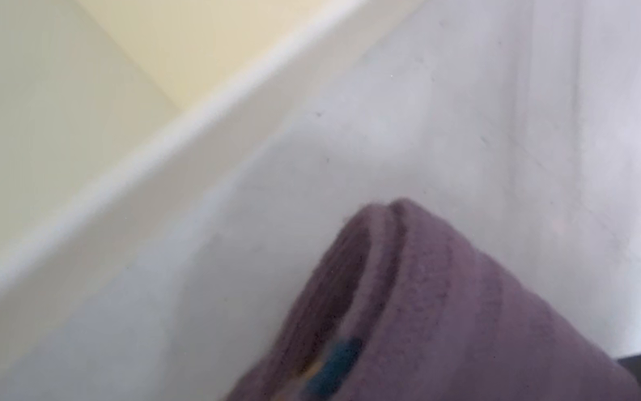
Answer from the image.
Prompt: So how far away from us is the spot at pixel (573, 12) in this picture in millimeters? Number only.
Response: 147

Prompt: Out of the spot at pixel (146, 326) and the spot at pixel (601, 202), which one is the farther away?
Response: spot at pixel (601, 202)

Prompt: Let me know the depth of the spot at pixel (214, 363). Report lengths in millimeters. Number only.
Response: 106

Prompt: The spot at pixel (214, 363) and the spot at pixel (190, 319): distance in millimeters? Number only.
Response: 8

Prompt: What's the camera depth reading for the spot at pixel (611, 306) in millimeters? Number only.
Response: 134

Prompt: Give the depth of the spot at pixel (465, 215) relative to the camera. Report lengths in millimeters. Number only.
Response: 125

